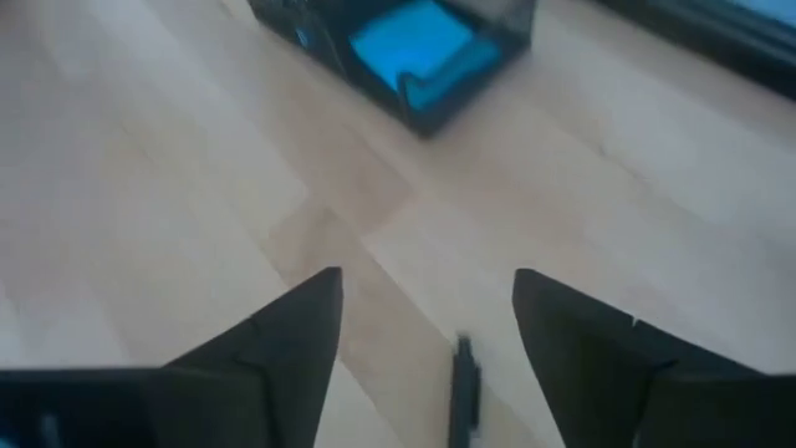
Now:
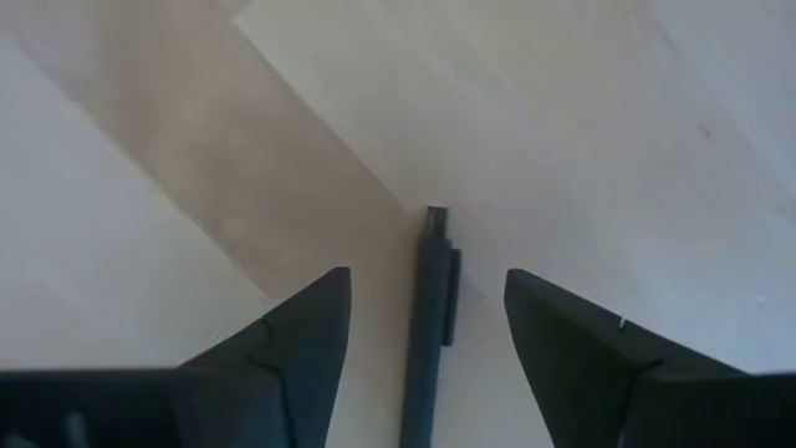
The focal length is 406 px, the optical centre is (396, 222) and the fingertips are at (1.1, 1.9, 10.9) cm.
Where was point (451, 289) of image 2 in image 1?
[476, 384]
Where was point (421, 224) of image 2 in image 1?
[455, 349]
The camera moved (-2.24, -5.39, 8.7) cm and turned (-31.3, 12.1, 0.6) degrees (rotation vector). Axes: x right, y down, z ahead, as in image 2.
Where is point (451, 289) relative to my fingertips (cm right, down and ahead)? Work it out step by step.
Same point in image 1: (476, 384)
Lens distortion: small
Corrected for the turn = (476, 384) rotated by (31.3, -12.1, -0.6) degrees = (386, 152)
Shift in y = 152 − 289 = -137 px
Pixels from centre = 152 − 222 = -70 px
Depth = (focal length × move down − pixels from centre × move ahead) / shift = (406 × (-5.39) − (-70) × 8.7) / (-137) = (-2188.34 − (-609)) / (-137) = -1579.34 / (-137) = 11.5 cm
Right of the camera = (x − centre x) × depth / focal length = (451 − 396) × 11.5 / 406 = 1.6 cm
Down from the camera = (y − centre y) × depth / focal length = (289 − 222) × 11.5 / 406 = 1.9 cm
From the fingertips = (right, down, depth) − fingertips = (1.6, 1.9, 11.5) − (1.1, 1.9, 10.9) = (0.5, 0.0, 0.6) cm
Between the fingers? maybe
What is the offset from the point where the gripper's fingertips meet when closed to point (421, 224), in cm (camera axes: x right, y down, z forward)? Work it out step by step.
Same point in image 1: (455, 349)
Lens distortion: small
Corrected for the turn = (455, 349) rotated by (31.3, -12.1, -0.6) degrees = (366, 120)
Shift in y = 120 − 224 = -104 px
Pixels from centre = 120 − 222 = -102 px
Depth = (focal length × move down − pixels from centre × move ahead) / shift = (406 × (-5.39) − (-102) × 8.7) / (-104) = (-2188.34 − (-887.4)) / (-104) = -1300.94 / (-104) = 12.5 cm
Right of the camera = (x − centre x) × depth / focal length = (421 − 396) × 12.5 / 406 = 0.8 cm
Down from the camera = (y − centre y) × depth / focal length = (224 − 222) × 12.5 / 406 = 0.1 cm
From the fingertips = (right, down, depth) − fingertips = (0.8, 0.1, 12.5) − (1.1, 1.9, 10.9) = (-0.3, -1.8, 1.6) cm
Between the fingers? no
